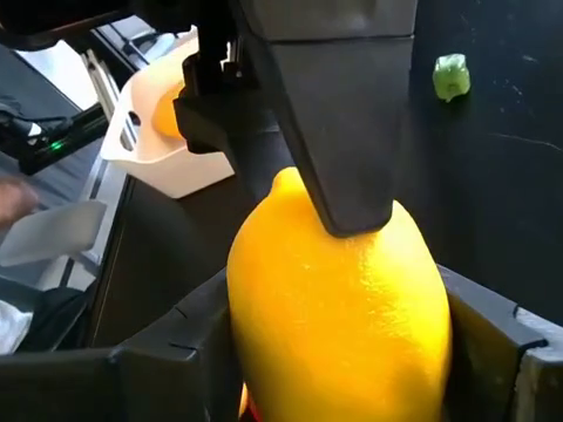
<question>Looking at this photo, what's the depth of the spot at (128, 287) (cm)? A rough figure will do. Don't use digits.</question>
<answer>Thirty-eight centimetres</answer>
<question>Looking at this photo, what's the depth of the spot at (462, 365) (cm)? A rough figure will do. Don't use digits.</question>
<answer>Seven centimetres</answer>
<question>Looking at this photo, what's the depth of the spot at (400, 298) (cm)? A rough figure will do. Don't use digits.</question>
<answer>Seven centimetres</answer>
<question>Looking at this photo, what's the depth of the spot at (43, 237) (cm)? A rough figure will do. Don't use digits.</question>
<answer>Sixty centimetres</answer>
